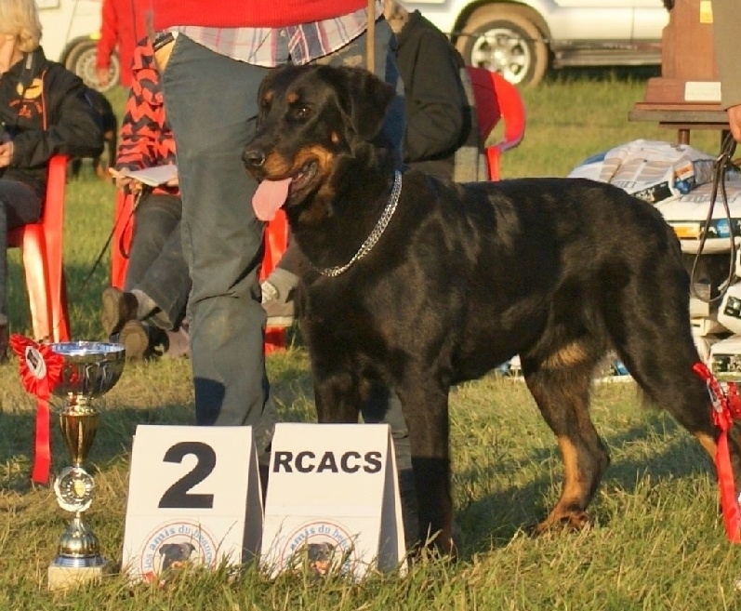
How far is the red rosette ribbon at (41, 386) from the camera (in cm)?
764.8
